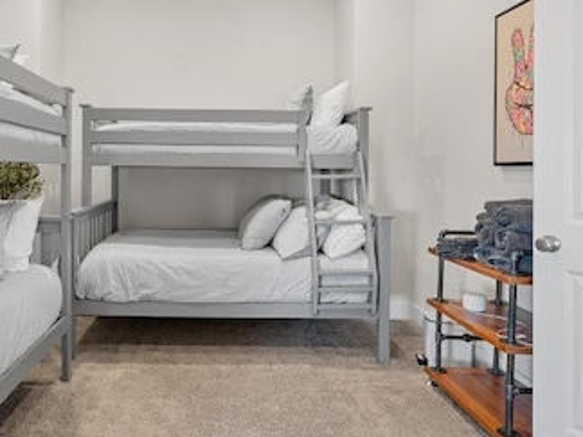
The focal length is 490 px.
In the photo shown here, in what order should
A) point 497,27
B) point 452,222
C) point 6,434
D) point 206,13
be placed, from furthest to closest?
point 206,13
point 452,222
point 497,27
point 6,434

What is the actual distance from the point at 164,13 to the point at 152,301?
99.9 inches

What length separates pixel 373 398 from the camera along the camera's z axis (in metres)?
2.61

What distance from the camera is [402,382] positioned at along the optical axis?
2.85 metres

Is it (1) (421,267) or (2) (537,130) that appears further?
(1) (421,267)

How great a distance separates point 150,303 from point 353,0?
263 cm

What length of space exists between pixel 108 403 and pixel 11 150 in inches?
49.7

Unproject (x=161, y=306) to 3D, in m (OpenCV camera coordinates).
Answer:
(-0.78, 0.52, 2.82)

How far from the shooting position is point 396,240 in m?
3.89

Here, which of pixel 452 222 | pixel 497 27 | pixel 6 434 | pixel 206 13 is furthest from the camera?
pixel 206 13

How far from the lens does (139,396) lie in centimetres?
235

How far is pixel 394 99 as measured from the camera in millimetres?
3758

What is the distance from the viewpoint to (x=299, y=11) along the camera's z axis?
414cm

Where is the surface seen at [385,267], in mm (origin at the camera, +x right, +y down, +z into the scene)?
(509, 267, 3049)

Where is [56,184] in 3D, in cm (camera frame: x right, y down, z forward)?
(-186, -26, 357)

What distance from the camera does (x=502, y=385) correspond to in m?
2.69

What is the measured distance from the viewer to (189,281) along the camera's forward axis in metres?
2.83

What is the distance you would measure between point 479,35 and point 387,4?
38.3 inches

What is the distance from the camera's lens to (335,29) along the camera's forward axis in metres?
4.16

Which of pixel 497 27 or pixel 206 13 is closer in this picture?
pixel 497 27

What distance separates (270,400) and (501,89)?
6.44 ft

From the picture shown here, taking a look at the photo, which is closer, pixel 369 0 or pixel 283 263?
pixel 283 263

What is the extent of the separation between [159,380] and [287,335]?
1.06 meters
